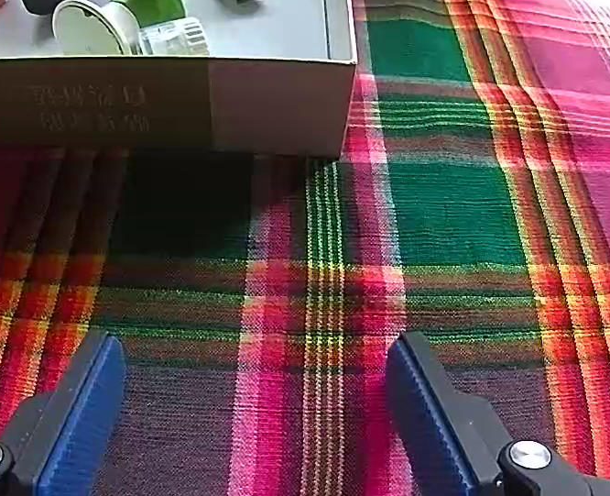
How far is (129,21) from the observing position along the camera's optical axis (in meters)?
0.15

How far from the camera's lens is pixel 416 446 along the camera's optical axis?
3.75 inches

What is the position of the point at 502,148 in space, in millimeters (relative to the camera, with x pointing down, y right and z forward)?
(-31, 64, 171)

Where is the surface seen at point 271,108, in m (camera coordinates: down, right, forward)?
(-0.037, -0.009, 0.145)

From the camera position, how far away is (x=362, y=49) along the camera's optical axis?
196 mm

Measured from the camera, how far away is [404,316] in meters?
0.14

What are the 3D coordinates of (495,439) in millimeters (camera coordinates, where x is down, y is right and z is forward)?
(30, 30, 81)

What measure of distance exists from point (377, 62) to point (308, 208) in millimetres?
72

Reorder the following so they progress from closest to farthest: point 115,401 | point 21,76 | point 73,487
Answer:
1. point 73,487
2. point 115,401
3. point 21,76

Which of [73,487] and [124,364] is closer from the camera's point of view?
[73,487]

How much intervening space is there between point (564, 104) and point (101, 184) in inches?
6.34

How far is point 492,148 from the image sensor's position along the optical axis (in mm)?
171

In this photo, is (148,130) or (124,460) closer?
(124,460)

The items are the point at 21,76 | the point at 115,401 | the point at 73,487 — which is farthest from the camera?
the point at 21,76

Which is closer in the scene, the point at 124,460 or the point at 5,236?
the point at 124,460

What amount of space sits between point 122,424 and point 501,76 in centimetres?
17.1

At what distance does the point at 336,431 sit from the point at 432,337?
0.108ft

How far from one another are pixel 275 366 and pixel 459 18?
0.16m

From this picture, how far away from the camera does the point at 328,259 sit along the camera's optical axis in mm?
144

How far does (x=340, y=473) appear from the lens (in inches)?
4.52

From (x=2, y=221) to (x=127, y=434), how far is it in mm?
72

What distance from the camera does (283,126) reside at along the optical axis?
0.15 m

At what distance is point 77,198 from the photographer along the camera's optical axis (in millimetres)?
148
